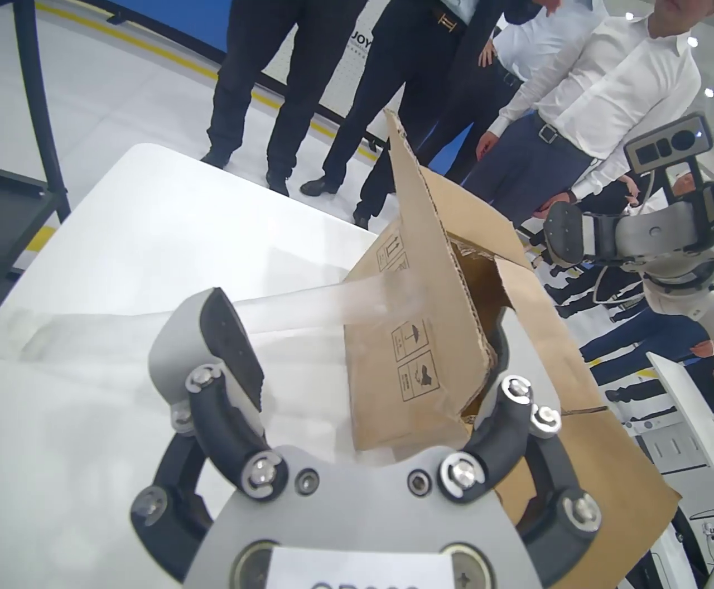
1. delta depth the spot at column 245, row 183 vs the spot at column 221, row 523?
0.386 metres more distance.
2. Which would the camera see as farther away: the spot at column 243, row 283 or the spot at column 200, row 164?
It would be the spot at column 200, row 164.
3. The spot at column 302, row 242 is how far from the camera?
I'd say 0.435 metres.
